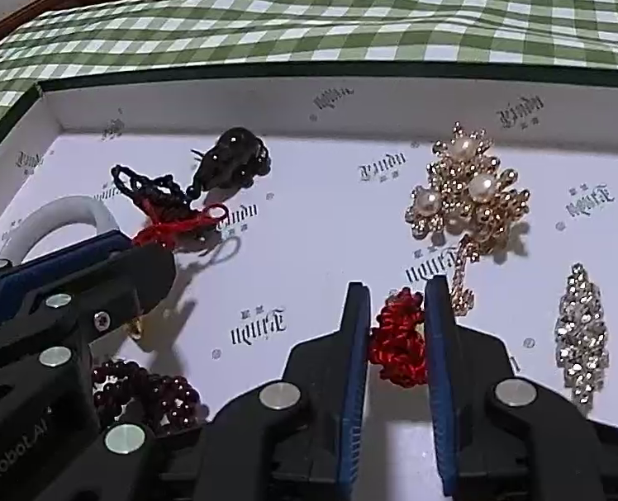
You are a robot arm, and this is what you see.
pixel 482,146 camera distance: 16 centimetres.
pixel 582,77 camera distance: 15 centimetres.
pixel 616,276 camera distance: 14 centimetres.
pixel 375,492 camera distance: 12 centimetres.
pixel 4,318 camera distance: 12 centimetres.
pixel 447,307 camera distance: 10 centimetres.
